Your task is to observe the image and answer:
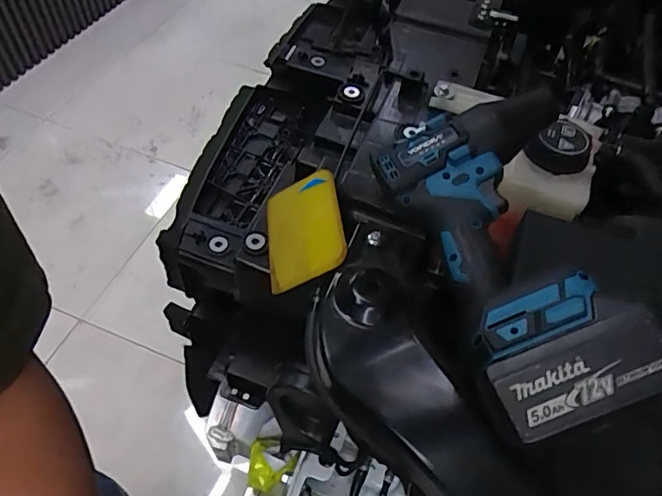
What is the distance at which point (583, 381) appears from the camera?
291 millimetres

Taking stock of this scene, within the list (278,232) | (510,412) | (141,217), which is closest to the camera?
(510,412)

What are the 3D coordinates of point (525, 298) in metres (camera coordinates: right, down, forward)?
(0.121, 0.032, 0.325)

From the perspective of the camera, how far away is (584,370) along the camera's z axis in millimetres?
294

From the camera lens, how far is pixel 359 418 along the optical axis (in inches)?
13.92

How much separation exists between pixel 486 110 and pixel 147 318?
1.224m

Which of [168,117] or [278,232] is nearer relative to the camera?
[278,232]

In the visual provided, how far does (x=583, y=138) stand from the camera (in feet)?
1.586

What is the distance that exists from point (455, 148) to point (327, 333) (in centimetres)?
17.3

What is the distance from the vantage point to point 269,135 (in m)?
0.712

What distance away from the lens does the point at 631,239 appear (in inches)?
17.72

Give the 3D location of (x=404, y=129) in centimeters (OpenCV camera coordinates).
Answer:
(7.7, -12.4, 54.4)

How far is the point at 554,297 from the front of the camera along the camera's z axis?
0.317 m

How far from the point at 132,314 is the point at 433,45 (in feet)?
3.623

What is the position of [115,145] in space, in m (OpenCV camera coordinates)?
(-0.779, -0.370, 1.889)

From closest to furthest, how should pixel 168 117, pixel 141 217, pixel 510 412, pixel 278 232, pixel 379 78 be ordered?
pixel 510 412 → pixel 278 232 → pixel 379 78 → pixel 141 217 → pixel 168 117

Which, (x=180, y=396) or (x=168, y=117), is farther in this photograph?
(x=168, y=117)

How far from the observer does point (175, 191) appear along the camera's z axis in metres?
1.754

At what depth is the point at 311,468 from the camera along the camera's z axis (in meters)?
0.596

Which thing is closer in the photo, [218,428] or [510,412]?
[510,412]

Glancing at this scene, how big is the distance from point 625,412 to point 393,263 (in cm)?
19.1

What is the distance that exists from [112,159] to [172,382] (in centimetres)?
88.2

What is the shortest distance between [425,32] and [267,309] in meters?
0.399
